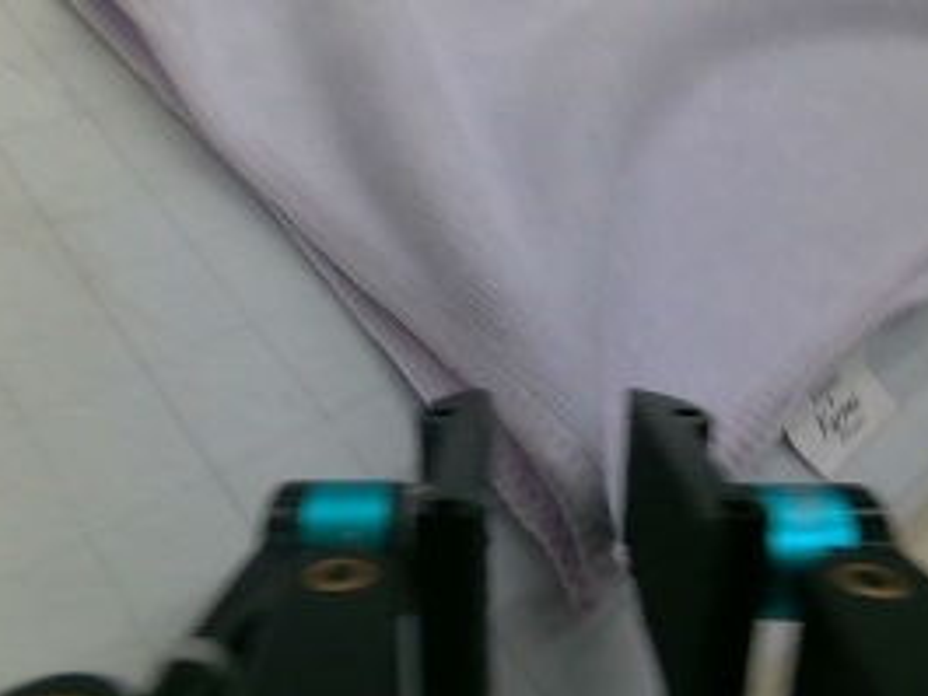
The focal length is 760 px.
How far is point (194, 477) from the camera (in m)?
0.119
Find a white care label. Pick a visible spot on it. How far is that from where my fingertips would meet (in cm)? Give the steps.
Where the fingertips would meet: at (548, 469), depth: about 11.4 cm
White care label: at (845, 410), depth: about 15.2 cm
Ahead = object depth - fingertip depth = 15.2 - 11.4 = 3.8 cm
Right of the fingertips: about 6.3 cm
Down from the fingertips: about -0.9 cm
Total distance = sqrt(ahead^2 + right^2 + down^2) = sqrt(3.8^2 + 6.3^2 + (-0.9)^2) = 7.4 cm
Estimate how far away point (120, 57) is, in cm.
17.8
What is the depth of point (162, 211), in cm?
15.1
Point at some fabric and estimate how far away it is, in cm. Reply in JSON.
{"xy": [614, 197], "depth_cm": 16.3}
